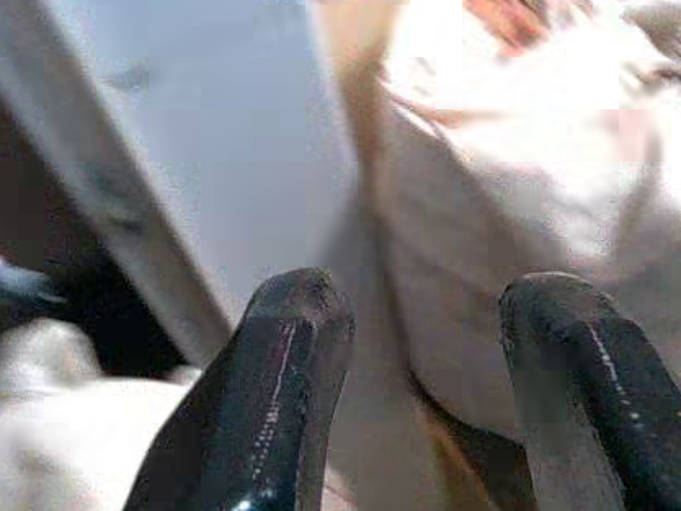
- How far from the camera would you say pixel (549,195) is? I need it in cm. Reply in plain English.
- Pixel (549,195) lies at roughly 38.6cm from the camera.
- Report the depth value at pixel (40,95). I need it in cm. Reply in plain English.
- The z-distance from the camera to pixel (40,95) is 38.6cm.
- Nearer to camera: pixel (623,490), or pixel (263,263)? Reply in plain English.
- Checking pixel (623,490) against pixel (263,263), the one with less depth is pixel (623,490).
- Of pixel (115,20) and pixel (415,7), which sits deeper in the scene? Reply in plain English.
- Comparing pixel (115,20) with pixel (415,7), the object at greater depth is pixel (415,7).
- What is the depth value of pixel (583,315)? I need it in cm. Reply in plain English.
- Relative to the camera, pixel (583,315) sits at a depth of 7.7cm.
